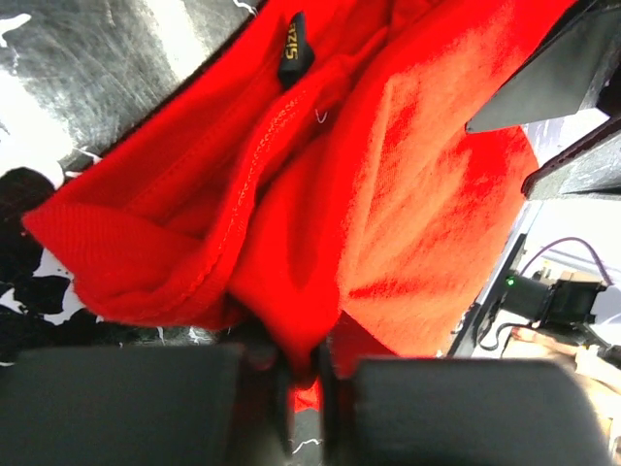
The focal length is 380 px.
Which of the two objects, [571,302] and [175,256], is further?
[571,302]

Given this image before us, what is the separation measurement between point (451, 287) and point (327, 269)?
12.4 cm

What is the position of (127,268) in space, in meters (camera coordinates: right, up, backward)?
(-0.041, -0.007, -0.083)

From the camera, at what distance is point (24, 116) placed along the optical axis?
2.86 inches

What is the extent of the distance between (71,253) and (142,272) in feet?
0.047

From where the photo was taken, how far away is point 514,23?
4.92 inches

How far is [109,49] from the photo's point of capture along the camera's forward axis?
8.0cm

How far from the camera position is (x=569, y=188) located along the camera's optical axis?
0.152 metres

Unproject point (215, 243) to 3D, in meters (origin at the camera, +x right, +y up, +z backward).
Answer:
(-0.022, -0.002, -0.088)

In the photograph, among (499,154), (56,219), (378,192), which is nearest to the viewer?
(56,219)

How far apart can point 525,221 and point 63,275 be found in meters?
0.656

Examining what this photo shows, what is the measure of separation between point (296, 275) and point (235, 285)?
0.049ft

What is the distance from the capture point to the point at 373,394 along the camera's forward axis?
0.041 metres

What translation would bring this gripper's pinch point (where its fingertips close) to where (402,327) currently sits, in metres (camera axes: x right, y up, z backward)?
(0.044, -0.023, -0.028)

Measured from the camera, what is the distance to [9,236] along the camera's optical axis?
0.253ft

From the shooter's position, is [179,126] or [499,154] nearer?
[179,126]

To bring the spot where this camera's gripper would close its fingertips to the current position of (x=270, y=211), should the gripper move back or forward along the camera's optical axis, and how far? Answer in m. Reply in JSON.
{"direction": "back", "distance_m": 0.049}

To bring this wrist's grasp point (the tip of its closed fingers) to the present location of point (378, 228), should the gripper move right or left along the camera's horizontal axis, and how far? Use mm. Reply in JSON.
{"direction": "right", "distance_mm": 28}

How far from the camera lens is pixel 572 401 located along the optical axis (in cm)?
3.1

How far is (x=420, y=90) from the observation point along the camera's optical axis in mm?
117

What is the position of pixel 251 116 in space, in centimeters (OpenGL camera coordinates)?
(-1.7, 3.4, -10.6)

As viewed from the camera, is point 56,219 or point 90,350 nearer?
point 90,350

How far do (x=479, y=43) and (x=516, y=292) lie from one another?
0.539 m

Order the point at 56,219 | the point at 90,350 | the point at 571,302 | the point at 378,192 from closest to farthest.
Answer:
the point at 90,350 → the point at 56,219 → the point at 378,192 → the point at 571,302

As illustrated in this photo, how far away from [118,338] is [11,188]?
49 mm

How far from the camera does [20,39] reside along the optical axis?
0.069m

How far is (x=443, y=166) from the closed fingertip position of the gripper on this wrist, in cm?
8.3
